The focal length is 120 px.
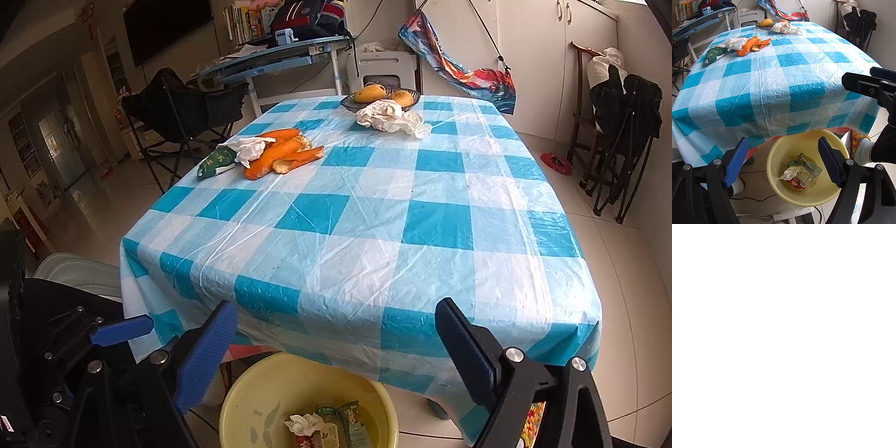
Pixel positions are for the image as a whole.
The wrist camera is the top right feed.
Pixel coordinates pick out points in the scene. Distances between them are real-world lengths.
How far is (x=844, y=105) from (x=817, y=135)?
134 mm

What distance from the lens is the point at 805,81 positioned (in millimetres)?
163

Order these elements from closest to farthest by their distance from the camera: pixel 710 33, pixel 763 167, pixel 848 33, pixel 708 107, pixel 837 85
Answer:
1. pixel 708 107
2. pixel 837 85
3. pixel 763 167
4. pixel 848 33
5. pixel 710 33

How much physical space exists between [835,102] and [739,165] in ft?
0.604

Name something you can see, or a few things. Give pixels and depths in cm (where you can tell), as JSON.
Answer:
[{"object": "green wrapper", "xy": [713, 55], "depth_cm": 20.6}, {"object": "blue checked tablecloth", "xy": [776, 81], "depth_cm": 16.5}, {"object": "crumpled tissue", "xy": [735, 43], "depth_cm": 20.4}, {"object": "yellow basin", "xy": [803, 197]}]

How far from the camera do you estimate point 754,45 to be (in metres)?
0.230

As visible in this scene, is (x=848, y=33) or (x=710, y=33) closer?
(x=848, y=33)

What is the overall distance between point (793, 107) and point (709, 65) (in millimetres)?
219

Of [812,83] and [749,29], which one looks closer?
[812,83]

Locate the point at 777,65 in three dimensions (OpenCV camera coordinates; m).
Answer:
(-0.011, -0.082, 0.193)

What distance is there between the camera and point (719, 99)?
0.145m

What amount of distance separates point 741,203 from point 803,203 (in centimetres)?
33.3

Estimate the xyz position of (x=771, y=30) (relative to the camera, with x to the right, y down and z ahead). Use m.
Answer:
(-0.045, -0.300, 0.349)

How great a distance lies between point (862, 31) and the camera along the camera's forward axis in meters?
0.729

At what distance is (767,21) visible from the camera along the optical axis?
375 millimetres

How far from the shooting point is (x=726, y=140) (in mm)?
203

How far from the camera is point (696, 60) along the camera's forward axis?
3.605ft

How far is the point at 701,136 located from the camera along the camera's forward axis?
176 mm
